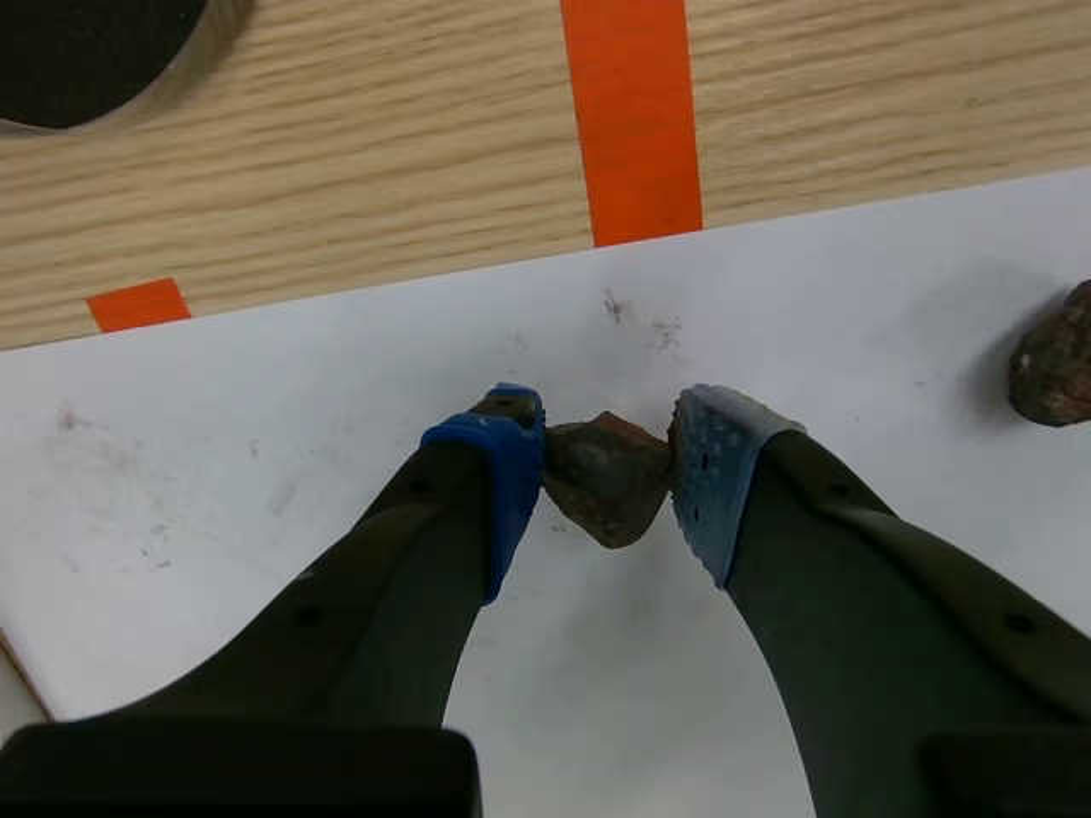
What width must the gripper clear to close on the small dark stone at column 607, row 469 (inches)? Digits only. 1.1
